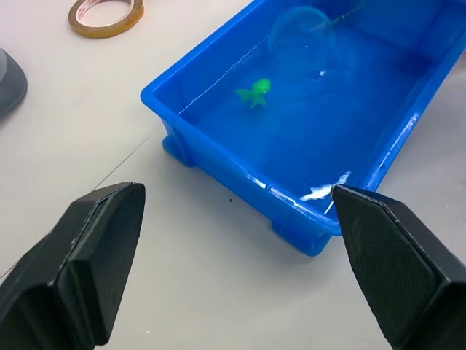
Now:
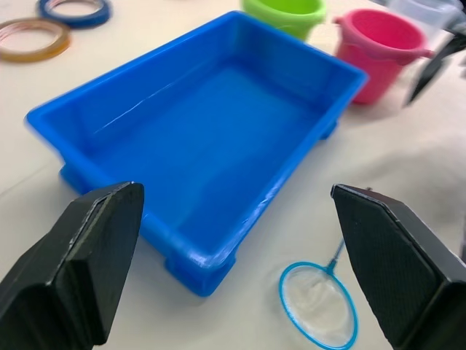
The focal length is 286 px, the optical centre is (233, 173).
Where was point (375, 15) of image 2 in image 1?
out of view
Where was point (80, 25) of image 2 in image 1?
out of view
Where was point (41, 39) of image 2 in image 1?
[119, 10]
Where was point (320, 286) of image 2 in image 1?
hidden
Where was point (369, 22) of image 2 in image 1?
out of view
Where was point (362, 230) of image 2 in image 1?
on the gripper
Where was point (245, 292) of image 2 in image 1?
hidden
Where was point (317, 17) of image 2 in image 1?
out of view
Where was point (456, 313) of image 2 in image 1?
on the gripper
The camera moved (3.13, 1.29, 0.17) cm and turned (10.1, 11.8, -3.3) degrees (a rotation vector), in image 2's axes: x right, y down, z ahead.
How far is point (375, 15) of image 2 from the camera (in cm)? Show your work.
Same point in image 1: out of view, so can't triangulate
Depth by eye: about 36.7 cm
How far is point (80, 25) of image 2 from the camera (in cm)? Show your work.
Same point in image 1: out of view, so can't triangulate
Depth by eye: about 39.4 cm
